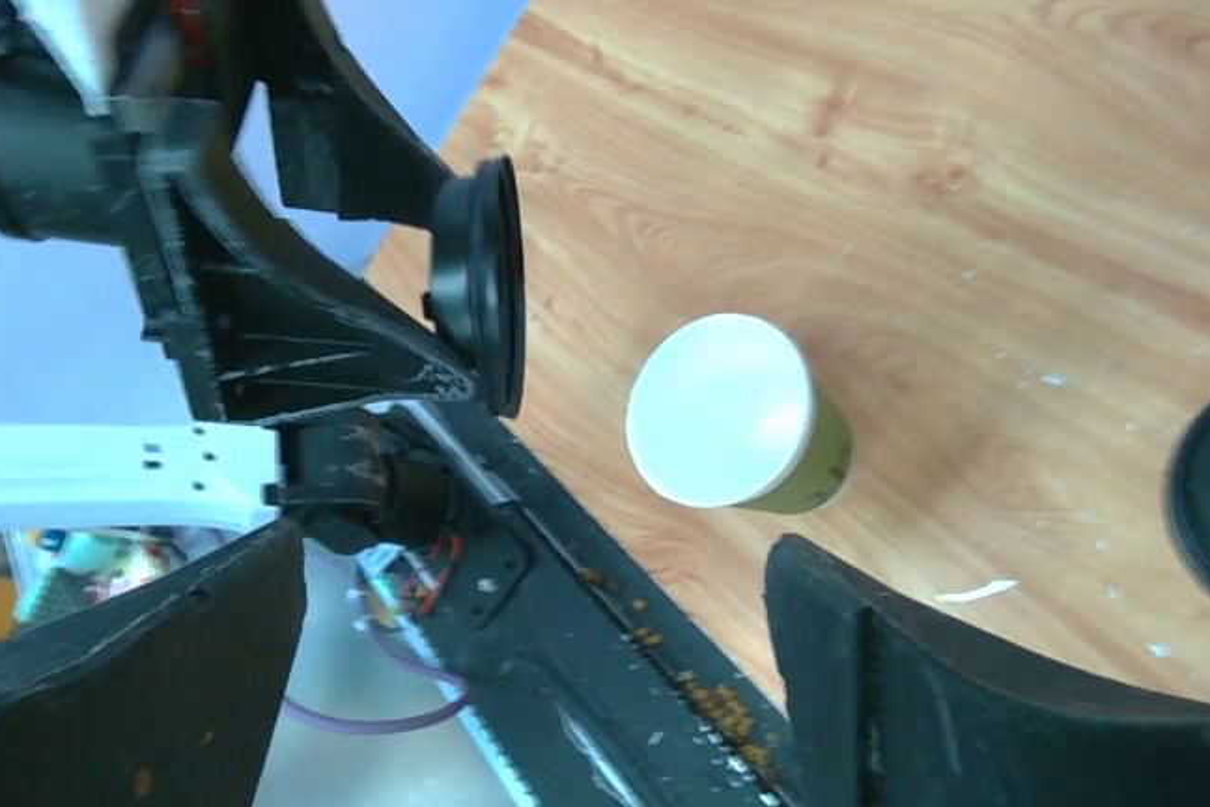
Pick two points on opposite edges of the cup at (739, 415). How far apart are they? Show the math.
Actual size: about 8.7 cm
Opposite edges: (739, 314), (739, 507)
Apparent size = 507 - 314 = 193 px
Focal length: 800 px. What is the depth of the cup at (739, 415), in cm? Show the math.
Distance from the camera = focal length * actual size / apparent size = 800 * 8.7 / 193 = 36.1 cm
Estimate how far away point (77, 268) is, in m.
0.650
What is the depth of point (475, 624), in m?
0.553
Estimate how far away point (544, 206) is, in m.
0.609
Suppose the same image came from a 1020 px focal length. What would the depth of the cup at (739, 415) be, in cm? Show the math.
Distance from the camera = focal length * actual size / apparent size = 1020 * 8.7 / 193 = 46.0 cm
